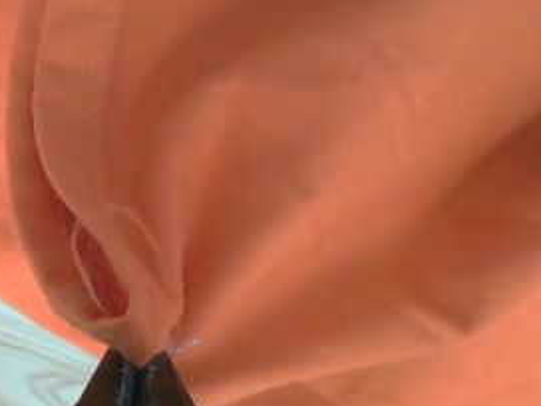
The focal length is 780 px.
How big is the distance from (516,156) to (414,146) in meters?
0.034

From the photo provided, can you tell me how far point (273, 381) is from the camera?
23.2 cm

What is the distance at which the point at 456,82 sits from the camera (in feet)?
0.685

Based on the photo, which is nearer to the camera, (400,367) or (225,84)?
(225,84)

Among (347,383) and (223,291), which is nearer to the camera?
(223,291)

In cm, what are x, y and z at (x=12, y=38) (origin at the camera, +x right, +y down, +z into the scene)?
(-6.7, -4.3, 19.7)

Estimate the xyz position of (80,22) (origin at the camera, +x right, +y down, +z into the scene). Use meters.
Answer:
(-0.048, -0.045, 0.194)

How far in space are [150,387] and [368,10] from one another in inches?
4.73

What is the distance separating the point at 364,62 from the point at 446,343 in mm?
95

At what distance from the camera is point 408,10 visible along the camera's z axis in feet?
0.653

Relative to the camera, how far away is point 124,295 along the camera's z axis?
5.93 inches

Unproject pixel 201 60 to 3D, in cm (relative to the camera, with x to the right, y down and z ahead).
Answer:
(-1.8, -3.6, 20.0)

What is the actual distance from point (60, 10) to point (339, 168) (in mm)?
81

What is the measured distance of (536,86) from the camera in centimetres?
21.8

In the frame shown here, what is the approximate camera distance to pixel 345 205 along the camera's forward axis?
0.212m

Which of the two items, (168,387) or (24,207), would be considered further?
(24,207)

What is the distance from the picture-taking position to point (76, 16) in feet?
0.634

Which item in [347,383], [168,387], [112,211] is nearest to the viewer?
[168,387]

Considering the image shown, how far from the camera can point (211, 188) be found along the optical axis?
0.659ft

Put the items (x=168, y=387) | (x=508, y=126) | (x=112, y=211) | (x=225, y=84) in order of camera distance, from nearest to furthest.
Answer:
1. (x=168, y=387)
2. (x=112, y=211)
3. (x=225, y=84)
4. (x=508, y=126)

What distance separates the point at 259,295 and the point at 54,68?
0.269 feet

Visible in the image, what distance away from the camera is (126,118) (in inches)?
7.81

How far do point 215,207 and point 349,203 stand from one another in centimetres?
3.6
